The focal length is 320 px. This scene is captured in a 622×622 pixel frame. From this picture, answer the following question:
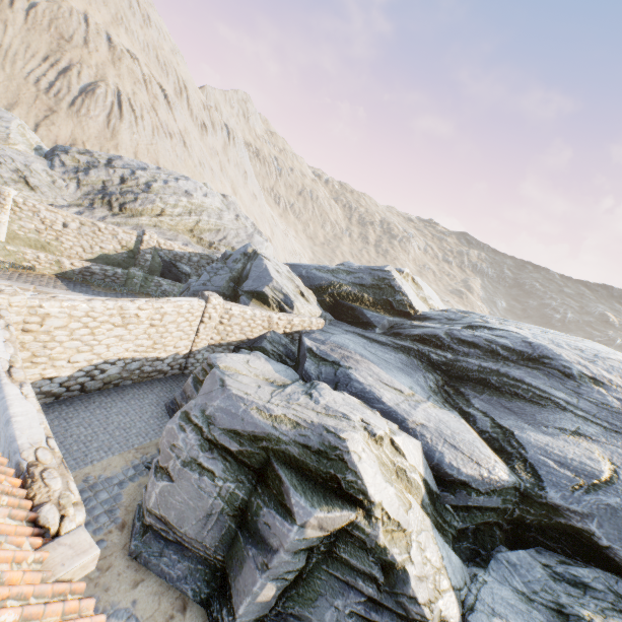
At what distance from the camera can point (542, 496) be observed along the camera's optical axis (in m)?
7.79

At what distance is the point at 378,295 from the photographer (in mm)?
19429

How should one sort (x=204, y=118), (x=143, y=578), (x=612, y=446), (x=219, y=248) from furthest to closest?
(x=204, y=118), (x=219, y=248), (x=612, y=446), (x=143, y=578)

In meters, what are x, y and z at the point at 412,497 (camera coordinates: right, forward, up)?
(2.22, 7.06, -4.09)

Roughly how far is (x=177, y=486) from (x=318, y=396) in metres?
3.63

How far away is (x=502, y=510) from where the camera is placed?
26.9 ft

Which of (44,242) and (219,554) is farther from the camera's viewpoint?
(44,242)

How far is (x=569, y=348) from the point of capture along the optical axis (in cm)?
1405

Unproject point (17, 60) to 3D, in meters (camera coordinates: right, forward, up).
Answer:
(-36.51, 41.01, 31.19)

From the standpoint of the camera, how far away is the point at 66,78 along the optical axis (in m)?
43.2

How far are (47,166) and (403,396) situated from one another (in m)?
26.8

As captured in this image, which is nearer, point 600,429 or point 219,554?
point 219,554

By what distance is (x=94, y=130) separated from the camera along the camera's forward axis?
141 feet

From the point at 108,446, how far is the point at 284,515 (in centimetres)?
532

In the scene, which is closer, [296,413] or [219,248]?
[296,413]

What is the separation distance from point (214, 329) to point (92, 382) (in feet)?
13.9

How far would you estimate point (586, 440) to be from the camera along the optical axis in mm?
9522

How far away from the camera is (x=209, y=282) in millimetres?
15774

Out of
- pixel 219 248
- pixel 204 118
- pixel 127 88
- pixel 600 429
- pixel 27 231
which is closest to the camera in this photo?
pixel 600 429

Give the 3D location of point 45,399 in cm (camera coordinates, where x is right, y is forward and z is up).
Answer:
(-702, 865, -234)

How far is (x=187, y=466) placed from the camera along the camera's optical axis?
20.9 feet

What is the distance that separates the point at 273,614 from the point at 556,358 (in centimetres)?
1272

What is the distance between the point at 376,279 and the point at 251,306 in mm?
8468
